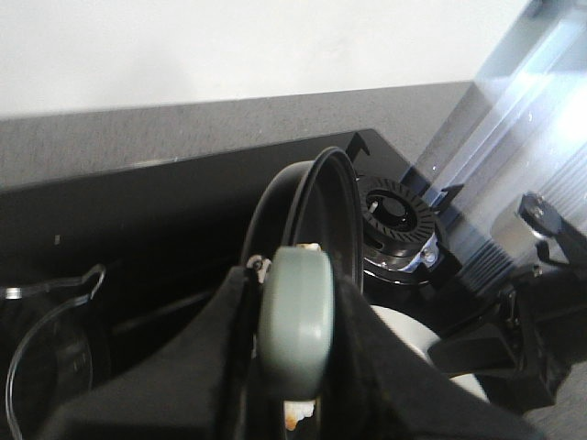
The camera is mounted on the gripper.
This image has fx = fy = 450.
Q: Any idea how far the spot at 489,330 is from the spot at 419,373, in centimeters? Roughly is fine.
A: 29 centimeters
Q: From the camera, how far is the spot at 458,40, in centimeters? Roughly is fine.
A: 90 centimeters
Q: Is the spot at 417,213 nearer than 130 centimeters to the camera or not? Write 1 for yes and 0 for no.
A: 1
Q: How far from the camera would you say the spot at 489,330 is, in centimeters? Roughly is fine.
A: 33 centimeters
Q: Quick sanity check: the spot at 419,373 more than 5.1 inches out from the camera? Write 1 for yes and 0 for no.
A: 0
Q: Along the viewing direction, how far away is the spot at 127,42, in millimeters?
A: 491 millimeters
